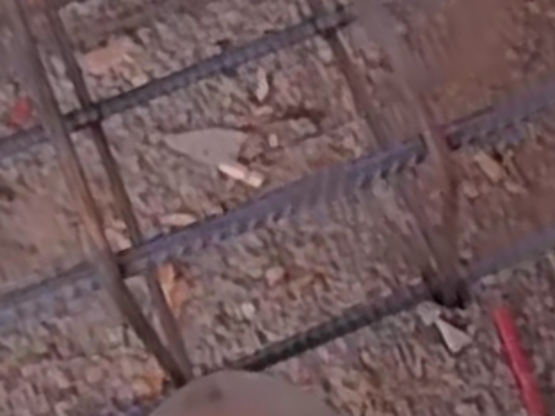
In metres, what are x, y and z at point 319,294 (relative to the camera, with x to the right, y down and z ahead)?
(0.028, 0.057, 0.842)

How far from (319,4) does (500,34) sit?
13.4 centimetres

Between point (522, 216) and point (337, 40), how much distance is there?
7.30 inches

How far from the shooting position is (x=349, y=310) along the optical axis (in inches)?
32.86

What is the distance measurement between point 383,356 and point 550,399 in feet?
0.36

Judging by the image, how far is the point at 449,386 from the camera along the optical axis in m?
0.81

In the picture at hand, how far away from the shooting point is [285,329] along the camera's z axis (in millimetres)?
836

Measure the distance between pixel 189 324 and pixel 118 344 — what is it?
4.9 centimetres

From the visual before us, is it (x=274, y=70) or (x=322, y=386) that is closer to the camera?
(x=322, y=386)

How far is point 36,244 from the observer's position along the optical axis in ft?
2.90

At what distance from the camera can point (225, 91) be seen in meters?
0.90

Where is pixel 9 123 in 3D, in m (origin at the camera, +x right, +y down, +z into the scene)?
(-0.193, -0.062, 0.922)

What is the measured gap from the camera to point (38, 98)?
925 millimetres

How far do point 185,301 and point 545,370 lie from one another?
0.792 ft

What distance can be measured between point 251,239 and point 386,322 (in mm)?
110

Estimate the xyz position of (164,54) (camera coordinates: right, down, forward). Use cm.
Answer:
(-8.2, -11.2, 91.5)

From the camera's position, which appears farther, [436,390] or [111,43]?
[111,43]

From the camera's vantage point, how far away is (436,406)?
80.8cm

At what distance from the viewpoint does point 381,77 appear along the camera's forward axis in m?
0.89

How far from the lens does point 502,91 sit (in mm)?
881
